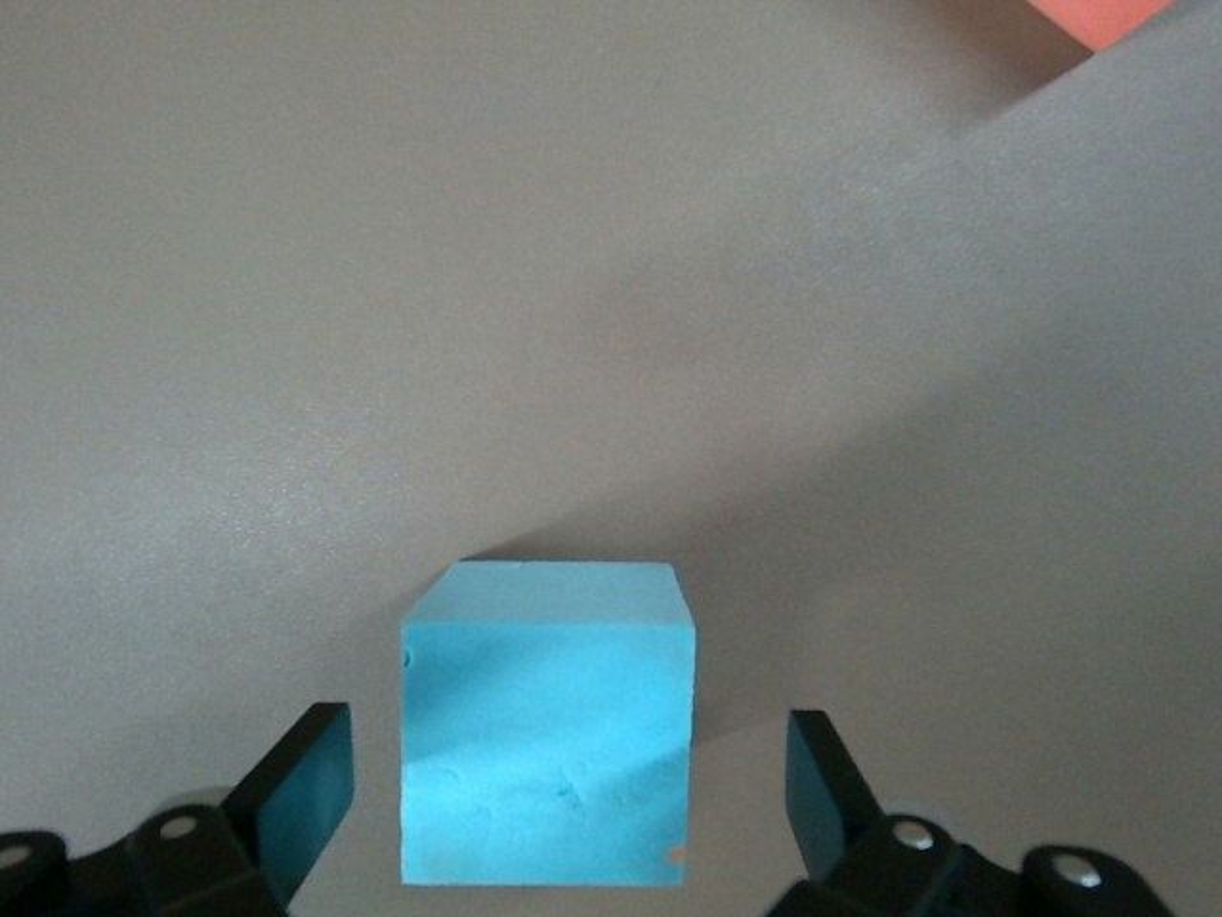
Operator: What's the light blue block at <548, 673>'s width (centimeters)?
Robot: 5.9
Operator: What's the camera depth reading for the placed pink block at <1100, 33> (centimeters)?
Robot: 19.0
